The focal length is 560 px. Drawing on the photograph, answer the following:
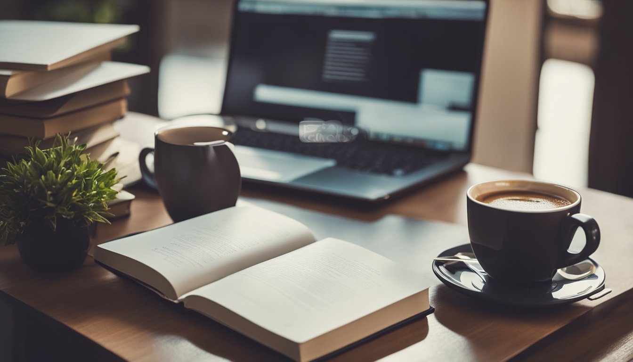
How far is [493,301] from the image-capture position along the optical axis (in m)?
0.51

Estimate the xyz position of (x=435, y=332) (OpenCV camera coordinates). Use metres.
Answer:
(0.10, 0.13, 0.48)

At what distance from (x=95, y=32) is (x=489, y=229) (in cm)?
63

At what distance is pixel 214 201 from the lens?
68cm

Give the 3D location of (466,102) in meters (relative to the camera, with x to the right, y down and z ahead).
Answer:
(0.26, -0.13, 0.97)

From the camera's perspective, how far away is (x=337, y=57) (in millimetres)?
1094

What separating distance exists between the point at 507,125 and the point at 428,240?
1608mm

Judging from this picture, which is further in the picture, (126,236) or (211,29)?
(211,29)

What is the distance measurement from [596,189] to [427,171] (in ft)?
4.70

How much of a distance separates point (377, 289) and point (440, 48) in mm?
628

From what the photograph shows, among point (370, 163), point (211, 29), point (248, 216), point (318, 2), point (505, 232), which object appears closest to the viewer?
point (505, 232)

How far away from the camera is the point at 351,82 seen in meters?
1.07

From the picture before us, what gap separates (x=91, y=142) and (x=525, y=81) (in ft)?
5.94

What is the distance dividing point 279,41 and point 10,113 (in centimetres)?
59

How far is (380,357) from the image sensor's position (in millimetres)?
444

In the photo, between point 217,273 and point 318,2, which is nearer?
point 217,273

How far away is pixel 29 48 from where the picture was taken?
727 millimetres

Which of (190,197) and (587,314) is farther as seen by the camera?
(190,197)

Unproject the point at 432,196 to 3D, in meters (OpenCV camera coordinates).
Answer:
(0.17, 0.02, 0.84)

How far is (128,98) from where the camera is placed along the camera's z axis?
11.0ft

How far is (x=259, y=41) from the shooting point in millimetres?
1170

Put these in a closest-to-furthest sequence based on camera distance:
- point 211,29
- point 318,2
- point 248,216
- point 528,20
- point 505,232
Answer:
1. point 505,232
2. point 248,216
3. point 318,2
4. point 528,20
5. point 211,29

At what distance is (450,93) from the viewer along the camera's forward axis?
38.6 inches
